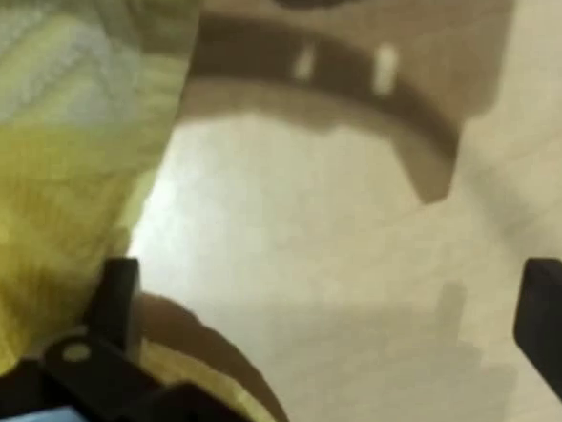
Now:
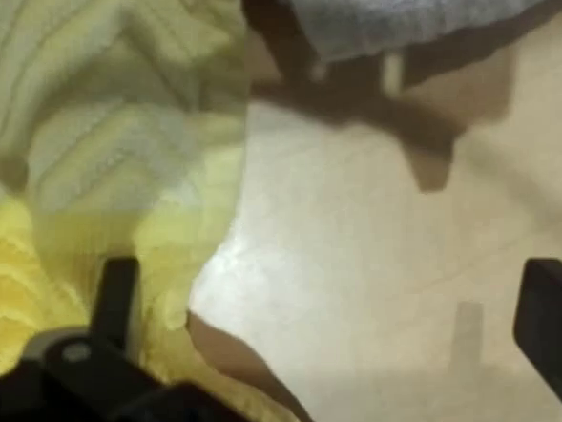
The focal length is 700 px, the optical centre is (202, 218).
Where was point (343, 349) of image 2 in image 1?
[304, 290]
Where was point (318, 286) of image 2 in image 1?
[280, 219]
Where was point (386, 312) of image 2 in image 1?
[352, 248]
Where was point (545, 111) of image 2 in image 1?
[534, 22]
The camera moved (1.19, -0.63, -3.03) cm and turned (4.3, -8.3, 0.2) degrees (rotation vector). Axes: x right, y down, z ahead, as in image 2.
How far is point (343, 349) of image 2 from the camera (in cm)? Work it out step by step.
Same point in image 1: (304, 290)
Lens distortion: small
Without the rotation = (304, 290) rotated by (-4.3, 8.3, -0.2) degrees = (413, 346)
Disparity in x = 413 - 343 = 70 px
Pixels from centre = 413 - 202 = 211 px
Depth = (focal length * move right - pixels from centre * move ahead) / disparity = (700 * 1.19 - 211 * (-3.03)) / 70 = (833 - (-639.33)) / 70 = 1472.33 / 70 = 21.0 cm
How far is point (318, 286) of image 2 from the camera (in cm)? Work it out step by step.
Same point in image 1: (280, 219)
Lens distortion: small
Without the rotation = (280, 219) rotated by (-4.3, 8.3, -0.2) degrees = (386, 272)
Disparity in x = 386 - 318 = 68 px
Pixels from centre = 386 - 202 = 184 px
Depth = (focal length * move right - pixels from centre * move ahead) / disparity = (700 * 1.19 - 184 * (-3.03)) / 68 = (833 - (-557.52)) / 68 = 1390.52 / 68 = 20.4 cm
